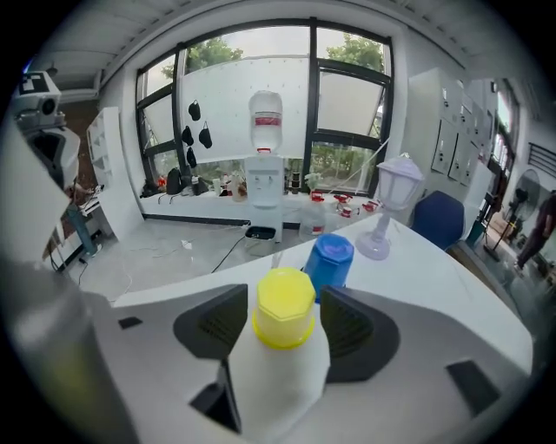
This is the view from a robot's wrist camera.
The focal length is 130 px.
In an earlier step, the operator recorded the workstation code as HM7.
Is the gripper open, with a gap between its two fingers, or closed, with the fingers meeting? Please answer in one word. Open
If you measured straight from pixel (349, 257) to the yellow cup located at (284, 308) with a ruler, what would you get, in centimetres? 8.6 centimetres
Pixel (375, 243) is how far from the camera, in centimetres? 22.6 centimetres
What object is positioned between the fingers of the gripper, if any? A yellow cup-like object
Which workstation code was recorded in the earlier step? HM7
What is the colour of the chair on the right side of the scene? Dark blue
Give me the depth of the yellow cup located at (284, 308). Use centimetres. 8.7 centimetres
